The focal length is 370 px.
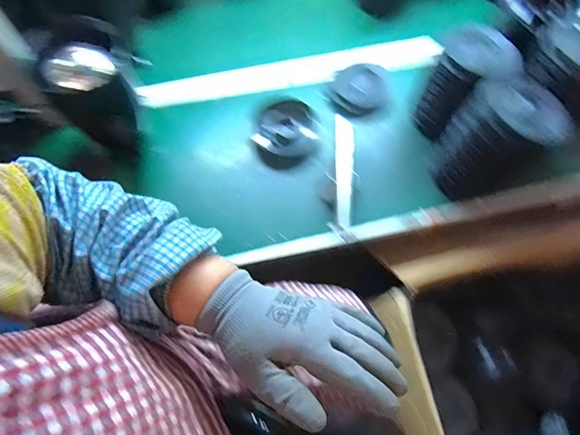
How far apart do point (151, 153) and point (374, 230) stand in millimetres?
402

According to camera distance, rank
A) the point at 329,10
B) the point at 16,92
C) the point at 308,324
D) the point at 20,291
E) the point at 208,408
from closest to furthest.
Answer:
the point at 20,291 → the point at 308,324 → the point at 208,408 → the point at 16,92 → the point at 329,10

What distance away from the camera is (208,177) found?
648 mm

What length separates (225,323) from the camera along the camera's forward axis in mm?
283

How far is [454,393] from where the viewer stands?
645mm

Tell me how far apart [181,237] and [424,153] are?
1.745 ft

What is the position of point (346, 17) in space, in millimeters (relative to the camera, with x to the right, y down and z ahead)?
(136, -482, 886)

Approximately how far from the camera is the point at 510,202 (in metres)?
0.666

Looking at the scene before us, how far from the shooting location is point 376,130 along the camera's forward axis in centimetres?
70.3

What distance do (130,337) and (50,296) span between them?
0.258 ft

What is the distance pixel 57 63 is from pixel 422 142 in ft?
1.958

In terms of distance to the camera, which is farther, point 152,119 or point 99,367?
point 152,119

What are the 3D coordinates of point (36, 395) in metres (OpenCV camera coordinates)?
(-0.132, 0.093, 0.193)

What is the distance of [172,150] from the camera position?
0.654 meters

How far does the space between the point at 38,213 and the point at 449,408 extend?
67.1 cm

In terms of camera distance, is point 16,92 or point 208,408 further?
point 16,92

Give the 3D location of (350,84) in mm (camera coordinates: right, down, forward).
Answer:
(114, -251, 698)

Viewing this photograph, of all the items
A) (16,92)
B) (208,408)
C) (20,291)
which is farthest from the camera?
(16,92)

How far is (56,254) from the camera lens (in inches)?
11.52

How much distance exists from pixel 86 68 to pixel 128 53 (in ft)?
0.676

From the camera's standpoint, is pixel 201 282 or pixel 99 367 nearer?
pixel 99 367

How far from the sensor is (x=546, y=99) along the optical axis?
0.539 metres

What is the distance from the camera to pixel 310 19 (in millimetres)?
899
